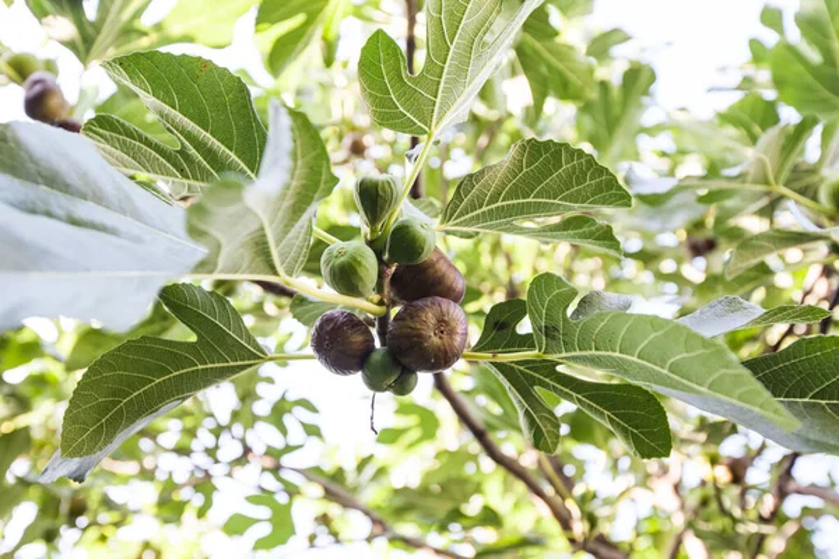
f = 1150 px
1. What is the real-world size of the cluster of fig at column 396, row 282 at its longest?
0.120 m
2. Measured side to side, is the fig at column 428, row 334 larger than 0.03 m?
yes
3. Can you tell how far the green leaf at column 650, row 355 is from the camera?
0.565 m
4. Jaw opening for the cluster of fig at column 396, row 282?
0.083 m
